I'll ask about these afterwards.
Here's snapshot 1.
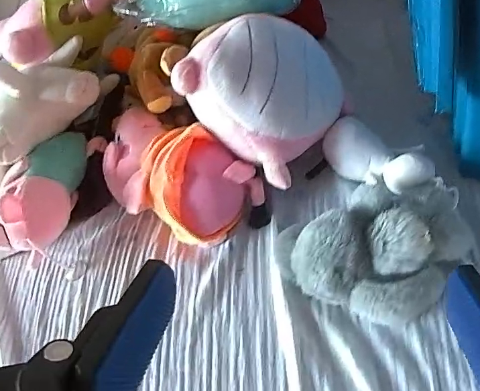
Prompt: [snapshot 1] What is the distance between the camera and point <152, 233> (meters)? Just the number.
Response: 0.456

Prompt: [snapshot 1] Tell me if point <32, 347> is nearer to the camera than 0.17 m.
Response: No

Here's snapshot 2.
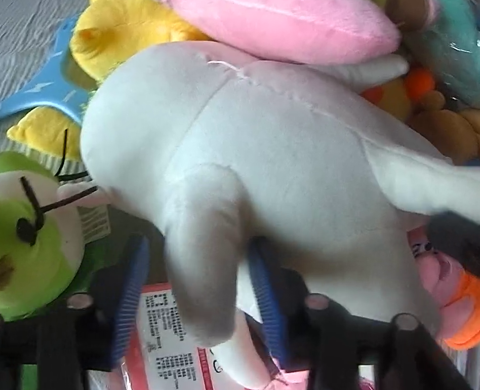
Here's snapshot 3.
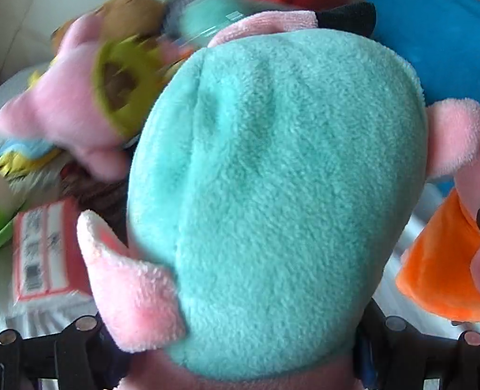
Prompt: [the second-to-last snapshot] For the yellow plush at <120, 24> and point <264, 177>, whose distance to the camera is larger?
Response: yellow plush at <120, 24>

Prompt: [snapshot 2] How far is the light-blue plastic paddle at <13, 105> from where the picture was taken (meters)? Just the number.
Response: 0.247

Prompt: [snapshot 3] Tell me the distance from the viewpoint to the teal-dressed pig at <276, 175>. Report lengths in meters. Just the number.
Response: 0.061

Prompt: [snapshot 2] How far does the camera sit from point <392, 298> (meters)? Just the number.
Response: 0.113

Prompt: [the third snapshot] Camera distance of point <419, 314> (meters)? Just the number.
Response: 0.281

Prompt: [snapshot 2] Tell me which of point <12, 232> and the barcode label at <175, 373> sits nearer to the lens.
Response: point <12, 232>

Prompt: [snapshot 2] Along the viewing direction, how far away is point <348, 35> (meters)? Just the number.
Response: 0.126

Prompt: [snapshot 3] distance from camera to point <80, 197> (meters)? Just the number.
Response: 0.335

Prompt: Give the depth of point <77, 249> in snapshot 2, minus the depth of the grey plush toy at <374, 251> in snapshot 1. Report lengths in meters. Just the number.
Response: -0.134

